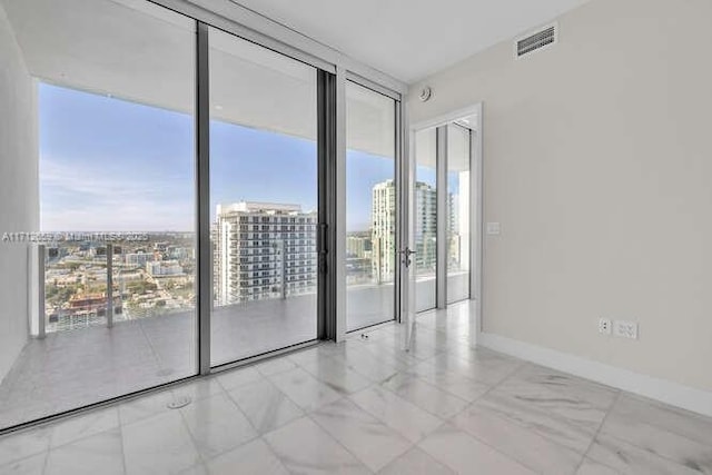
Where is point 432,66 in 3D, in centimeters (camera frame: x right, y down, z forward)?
(83, -186, 346)

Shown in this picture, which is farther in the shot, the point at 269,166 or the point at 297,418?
the point at 269,166

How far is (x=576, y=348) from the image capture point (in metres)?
2.59

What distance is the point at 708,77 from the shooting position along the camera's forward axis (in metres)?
2.00

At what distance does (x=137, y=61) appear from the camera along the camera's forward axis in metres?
2.46

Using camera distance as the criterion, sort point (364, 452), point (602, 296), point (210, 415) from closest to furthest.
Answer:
point (364, 452) < point (210, 415) < point (602, 296)

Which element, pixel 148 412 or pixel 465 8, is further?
pixel 465 8

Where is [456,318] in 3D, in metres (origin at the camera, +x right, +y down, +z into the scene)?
(1.31, 1.05, 4.13)

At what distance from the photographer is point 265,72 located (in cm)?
312

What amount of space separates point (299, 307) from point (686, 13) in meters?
3.75

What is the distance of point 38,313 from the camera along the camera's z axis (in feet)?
7.16

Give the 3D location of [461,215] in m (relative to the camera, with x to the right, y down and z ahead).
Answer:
(1.66, -0.35, 5.04)

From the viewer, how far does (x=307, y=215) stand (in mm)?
3279

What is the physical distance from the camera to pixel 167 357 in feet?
8.40

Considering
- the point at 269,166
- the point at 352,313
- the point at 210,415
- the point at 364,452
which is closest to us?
the point at 364,452

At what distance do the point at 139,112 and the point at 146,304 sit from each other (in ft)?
4.83

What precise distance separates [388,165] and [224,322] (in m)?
2.53

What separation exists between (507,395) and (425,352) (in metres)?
0.89

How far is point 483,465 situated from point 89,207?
2896 mm

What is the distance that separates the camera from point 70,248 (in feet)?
7.09

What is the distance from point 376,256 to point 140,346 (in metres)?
2.48

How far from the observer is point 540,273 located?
9.27 feet

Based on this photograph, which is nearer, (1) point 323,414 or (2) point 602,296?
(1) point 323,414
